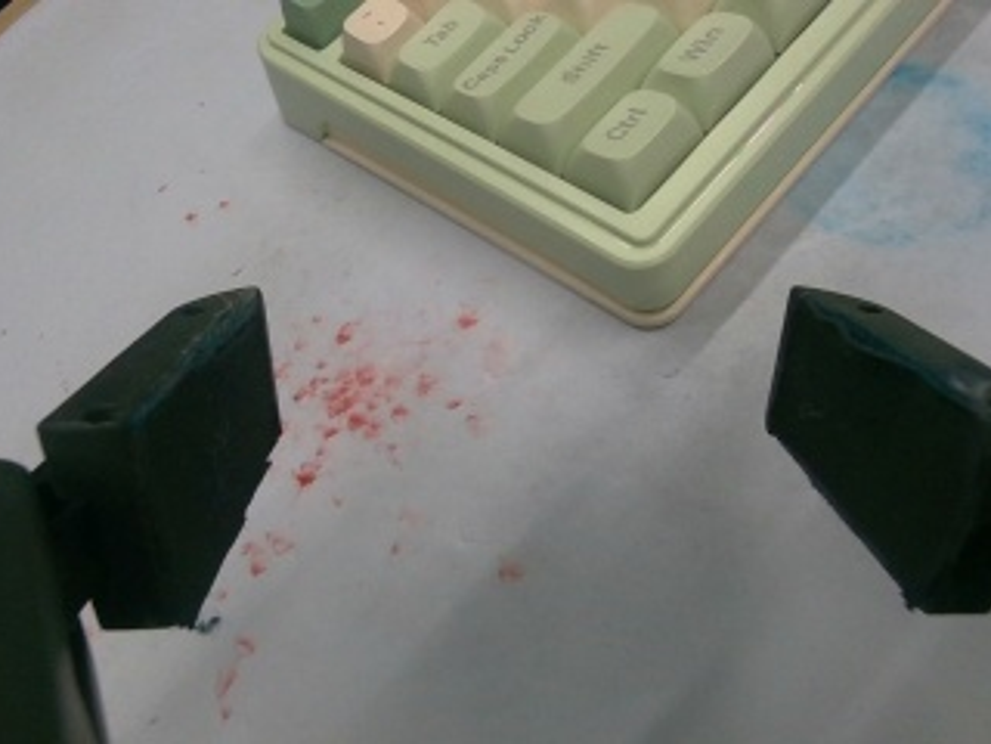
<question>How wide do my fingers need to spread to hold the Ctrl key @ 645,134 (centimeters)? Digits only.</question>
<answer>2.2</answer>
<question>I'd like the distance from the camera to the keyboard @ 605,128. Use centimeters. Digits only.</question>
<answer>13.0</answer>
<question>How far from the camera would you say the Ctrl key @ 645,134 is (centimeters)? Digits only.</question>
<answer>12.5</answer>
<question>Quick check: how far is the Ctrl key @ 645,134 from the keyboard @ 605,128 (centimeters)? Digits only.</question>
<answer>0.8</answer>
